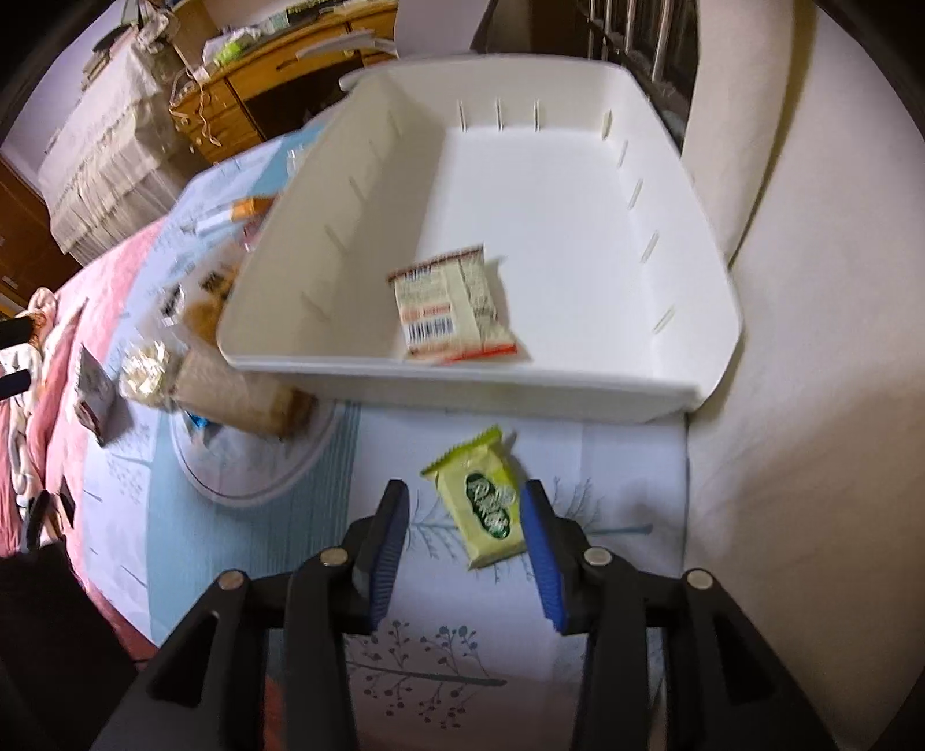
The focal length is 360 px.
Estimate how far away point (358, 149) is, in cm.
24.1
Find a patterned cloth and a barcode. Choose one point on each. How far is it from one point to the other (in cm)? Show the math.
Patterned cloth: pixel (607, 463), depth ≈ 19.3 cm
Barcode: pixel (430, 329), depth ≈ 21.2 cm
Offset in the image plane ≈ 13.1 cm
Depth offset = 21.2 − 19.3 = 1.9 cm
Straight-line distance = √(offset in the image plane² + depth offset²) = √(13.1² + 1.9²) = 13.2 cm
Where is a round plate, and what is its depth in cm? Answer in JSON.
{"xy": [255, 463], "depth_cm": 22.4}
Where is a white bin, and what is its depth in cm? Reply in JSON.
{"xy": [683, 243], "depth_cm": 15.2}
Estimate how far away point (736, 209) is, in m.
0.102
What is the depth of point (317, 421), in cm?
22.5
